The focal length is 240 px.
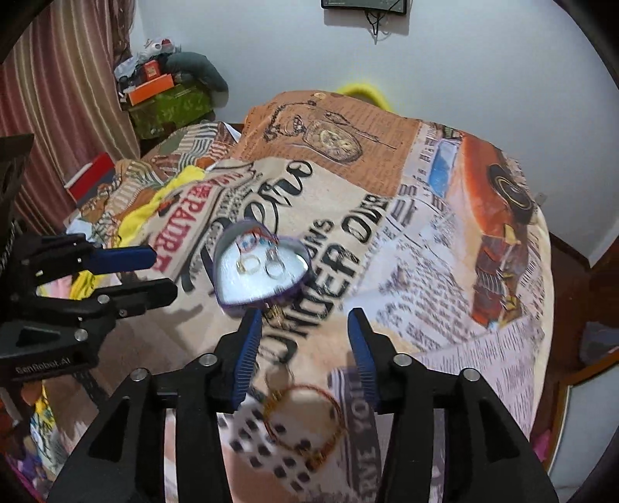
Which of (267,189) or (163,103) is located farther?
(163,103)

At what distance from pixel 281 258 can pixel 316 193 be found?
0.131 m

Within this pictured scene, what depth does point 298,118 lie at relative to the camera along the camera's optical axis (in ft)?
1.535

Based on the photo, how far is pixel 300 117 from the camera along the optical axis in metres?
0.469

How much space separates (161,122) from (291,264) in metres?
1.486

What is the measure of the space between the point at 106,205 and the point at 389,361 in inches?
37.07

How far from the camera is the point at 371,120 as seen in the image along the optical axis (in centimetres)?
52.8

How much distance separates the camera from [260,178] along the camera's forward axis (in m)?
0.388

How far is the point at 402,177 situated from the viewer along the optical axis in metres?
0.409

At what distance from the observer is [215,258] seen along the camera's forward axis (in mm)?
237

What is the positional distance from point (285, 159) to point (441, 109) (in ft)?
3.494

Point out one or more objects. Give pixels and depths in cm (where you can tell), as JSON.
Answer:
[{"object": "bedspread", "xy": [426, 252], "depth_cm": 29.9}, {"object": "silver ring", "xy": [275, 268]}, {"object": "gold ring", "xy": [250, 264]}, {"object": "purple heart-shaped tin", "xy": [224, 255], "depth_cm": 24.7}, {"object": "gold-red bracelet", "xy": [306, 420]}]

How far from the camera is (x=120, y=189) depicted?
0.667m

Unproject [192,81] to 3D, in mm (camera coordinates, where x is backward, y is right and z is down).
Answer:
(-1107, -701, -1116)

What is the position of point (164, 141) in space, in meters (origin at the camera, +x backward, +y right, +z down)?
(-0.917, -0.659, -0.553)

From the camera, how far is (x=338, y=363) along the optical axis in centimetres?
18.0

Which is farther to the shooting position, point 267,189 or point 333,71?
point 333,71

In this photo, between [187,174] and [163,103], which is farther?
[163,103]
